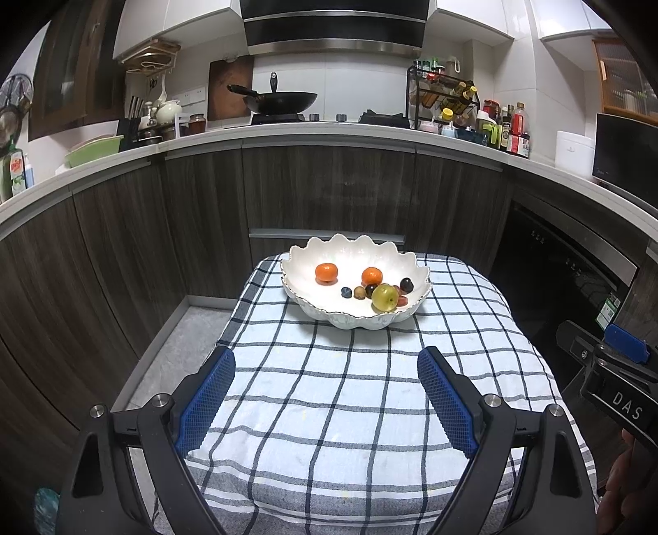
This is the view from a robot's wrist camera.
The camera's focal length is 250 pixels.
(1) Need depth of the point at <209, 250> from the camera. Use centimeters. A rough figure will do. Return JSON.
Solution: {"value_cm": 97}
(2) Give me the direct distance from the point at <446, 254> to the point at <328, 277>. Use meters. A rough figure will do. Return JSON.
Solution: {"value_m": 0.62}
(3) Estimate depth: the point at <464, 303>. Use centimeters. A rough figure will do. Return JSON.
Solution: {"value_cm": 47}
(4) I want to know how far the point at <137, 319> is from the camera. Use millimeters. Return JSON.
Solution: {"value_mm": 746}
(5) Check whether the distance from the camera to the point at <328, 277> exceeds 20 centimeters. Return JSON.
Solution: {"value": true}
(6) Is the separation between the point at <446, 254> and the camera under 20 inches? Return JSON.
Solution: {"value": false}
